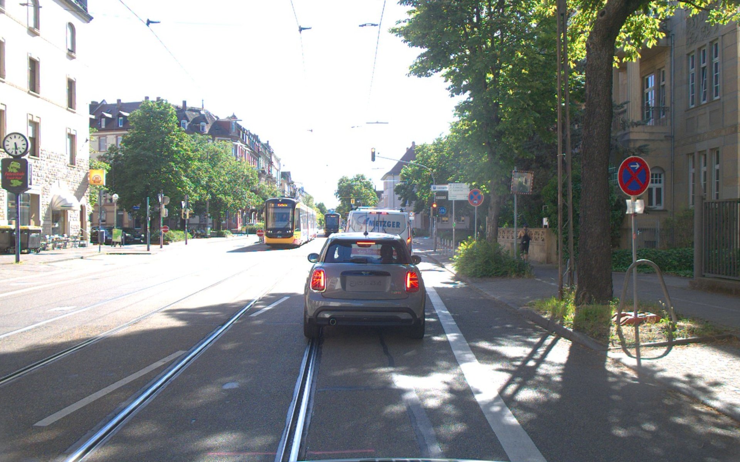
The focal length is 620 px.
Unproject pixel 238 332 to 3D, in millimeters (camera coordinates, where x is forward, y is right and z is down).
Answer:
(9017, -1992, 1459)

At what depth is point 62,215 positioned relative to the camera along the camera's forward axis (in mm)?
40110

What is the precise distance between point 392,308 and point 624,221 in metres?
22.2

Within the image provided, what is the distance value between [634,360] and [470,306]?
5.36 metres

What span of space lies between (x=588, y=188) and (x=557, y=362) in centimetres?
456

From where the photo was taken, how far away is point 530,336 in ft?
31.0

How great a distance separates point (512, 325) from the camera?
10.5 metres

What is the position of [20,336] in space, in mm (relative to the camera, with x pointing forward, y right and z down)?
(8831, -5048, 1478)

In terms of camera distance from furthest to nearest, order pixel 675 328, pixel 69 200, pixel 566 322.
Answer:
pixel 69 200 > pixel 566 322 > pixel 675 328

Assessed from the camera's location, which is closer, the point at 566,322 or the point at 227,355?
the point at 227,355

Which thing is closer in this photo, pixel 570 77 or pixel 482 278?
pixel 570 77

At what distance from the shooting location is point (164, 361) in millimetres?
7115

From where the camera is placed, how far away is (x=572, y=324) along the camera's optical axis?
995cm

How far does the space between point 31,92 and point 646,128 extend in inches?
1279

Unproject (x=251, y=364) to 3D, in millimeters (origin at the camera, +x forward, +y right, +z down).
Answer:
(6985, -1393, 1466)

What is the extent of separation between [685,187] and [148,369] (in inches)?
993

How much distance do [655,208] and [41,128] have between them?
3351 cm

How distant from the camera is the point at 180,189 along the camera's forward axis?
62.7 m

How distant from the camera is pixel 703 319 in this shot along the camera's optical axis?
390 inches

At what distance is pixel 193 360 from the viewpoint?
7276 millimetres

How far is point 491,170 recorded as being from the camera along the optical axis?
20.4m

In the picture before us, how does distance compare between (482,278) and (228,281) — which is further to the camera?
(482,278)

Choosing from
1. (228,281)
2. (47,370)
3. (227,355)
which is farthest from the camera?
(228,281)
